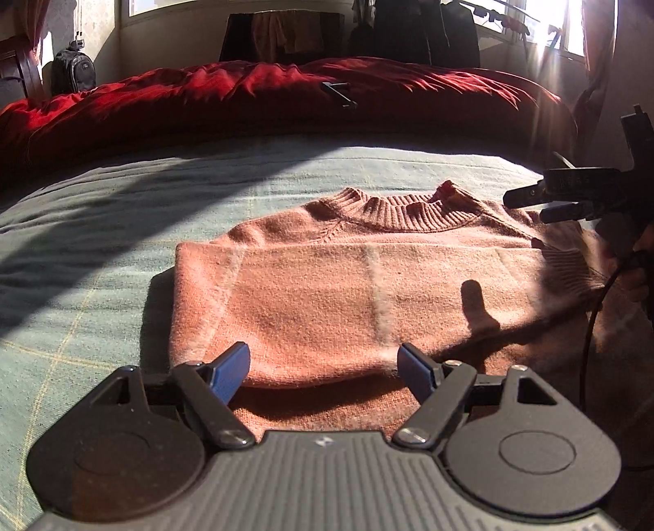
depth to the rumpled red duvet at (x=245, y=102)	52 cm
the salmon-pink knitted sweater at (x=348, y=286) depth value	23 cm
measured depth of the grey-green blanket at (x=102, y=253)	27 cm
